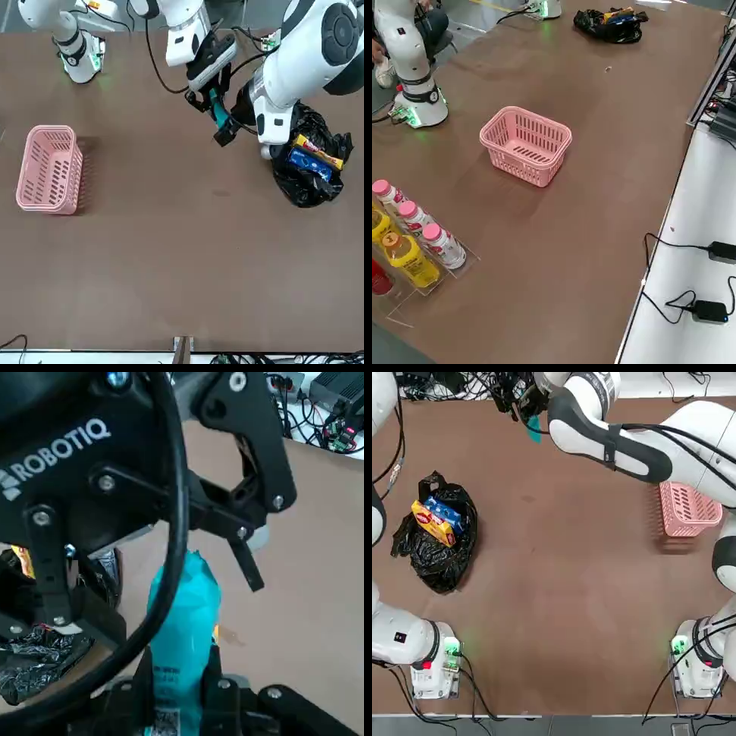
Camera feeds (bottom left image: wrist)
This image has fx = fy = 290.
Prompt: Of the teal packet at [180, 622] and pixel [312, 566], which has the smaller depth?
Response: teal packet at [180, 622]

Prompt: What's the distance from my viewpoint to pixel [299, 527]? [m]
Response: 0.610

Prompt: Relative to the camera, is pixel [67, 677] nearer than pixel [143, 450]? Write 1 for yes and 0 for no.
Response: 0

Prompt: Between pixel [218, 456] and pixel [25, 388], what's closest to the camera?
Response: pixel [25, 388]

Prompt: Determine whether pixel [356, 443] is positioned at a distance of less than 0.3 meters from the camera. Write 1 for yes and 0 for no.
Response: 0

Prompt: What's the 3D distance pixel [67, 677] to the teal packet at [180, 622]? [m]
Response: 0.610

